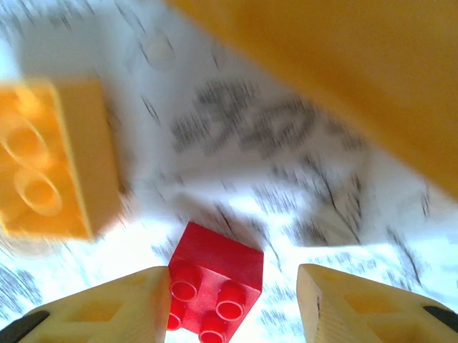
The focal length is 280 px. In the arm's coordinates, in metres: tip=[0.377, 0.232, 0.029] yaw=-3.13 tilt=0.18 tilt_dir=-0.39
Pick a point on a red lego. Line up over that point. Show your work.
Red lego: pixel (215, 286)
Going straight down, the gripper lands at: (234, 277)
Offset right in the image ≈ -0.007 m
Offset up in the image ≈ -0.003 m
Image right, in the arm's axes = (cos(yaw), sin(yaw)) = (cos(-3.13), sin(-3.13)) = (-1.000, -0.012)
Image up, in the arm's axes = (-sin(yaw), cos(yaw)) = (0.012, -1.000)
Move = offset right × image right + offset up × image up = -0.007 × (-1.000, -0.012) + (-0.003) × (0.012, -1.000) = (0.007, 0.003) m
Target = tip + move = (0.377, 0.232) + (0.007, 0.003) = (0.384, 0.235) m
Length of the move = √(0.007² + 0.003²) = 0.008 m
Lined up before moving (within 0.02 m)? 0.008 < 0.02, so yes
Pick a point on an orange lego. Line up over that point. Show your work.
Orange lego: pixel (49, 168)
Going straight down, the gripper lands at: (234, 277)
Offset right in the image ≈ -0.054 m
Offset up in the image ≈ 0.040 m
Image right, in the arm's axes = (cos(yaw), sin(yaw)) = (cos(-3.13), sin(-3.13)) = (-1.000, -0.012)
Image up, in the arm's axes = (-sin(yaw), cos(yaw)) = (0.012, -1.000)
Move = offset right × image right + offset up × image up = -0.054 × (-1.000, -0.012) + 0.040 × (0.012, -1.000) = (0.054, -0.039) m
Target = tip + move = (0.377, 0.232) + (0.054, -0.039) = (0.431, 0.193) m
Length of the move = √(0.054² + (-0.039)²) = 0.067 m
Lined up before moving (within 0.02 m)? 0.067 ≥ 0.02, so no
